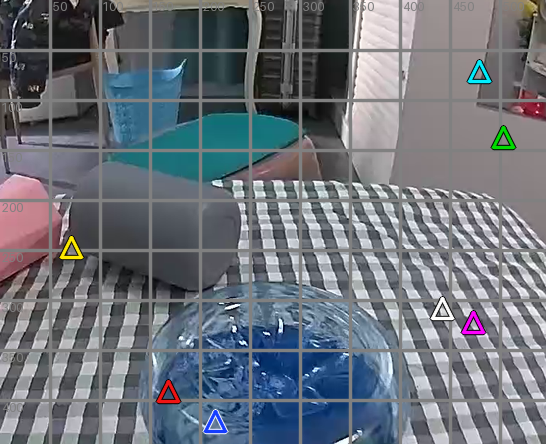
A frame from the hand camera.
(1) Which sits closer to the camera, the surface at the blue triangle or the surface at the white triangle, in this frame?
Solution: surface at the blue triangle
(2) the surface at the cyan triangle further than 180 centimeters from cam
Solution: No.
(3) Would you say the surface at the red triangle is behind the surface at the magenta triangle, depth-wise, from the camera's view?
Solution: No.
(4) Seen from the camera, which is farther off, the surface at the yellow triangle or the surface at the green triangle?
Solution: surface at the green triangle
